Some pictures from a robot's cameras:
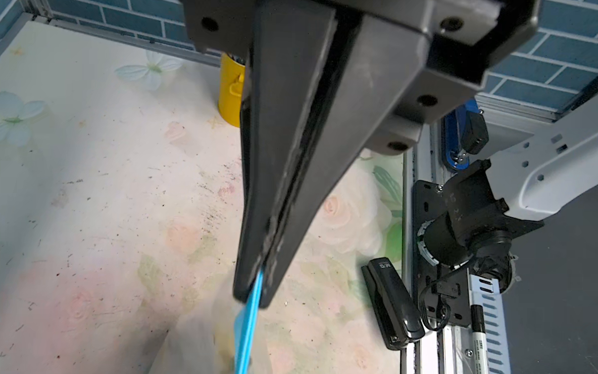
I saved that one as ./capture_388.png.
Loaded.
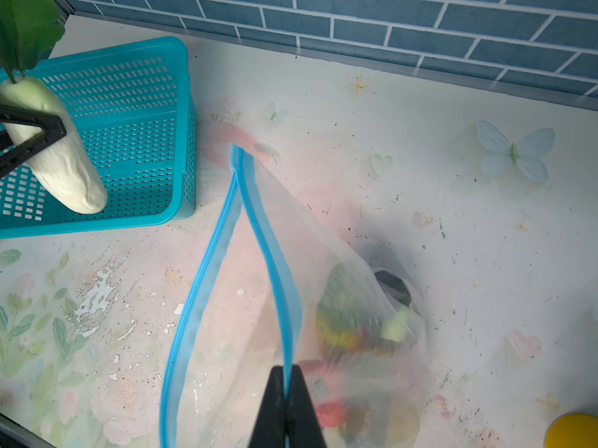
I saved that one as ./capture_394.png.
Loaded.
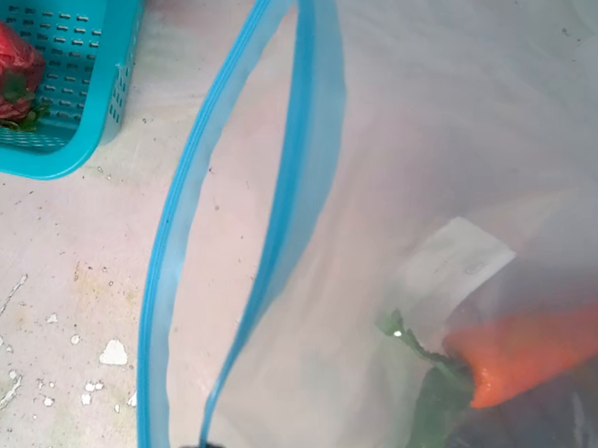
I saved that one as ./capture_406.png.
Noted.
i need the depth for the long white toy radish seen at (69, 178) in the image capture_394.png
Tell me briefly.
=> Approximately 24.5 centimetres.
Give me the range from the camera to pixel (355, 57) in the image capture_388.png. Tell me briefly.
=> Close to 9.2 centimetres.
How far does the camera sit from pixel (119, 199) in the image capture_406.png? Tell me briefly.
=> 32.7 centimetres, roughly.
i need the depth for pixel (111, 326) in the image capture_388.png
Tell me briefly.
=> Around 36.3 centimetres.
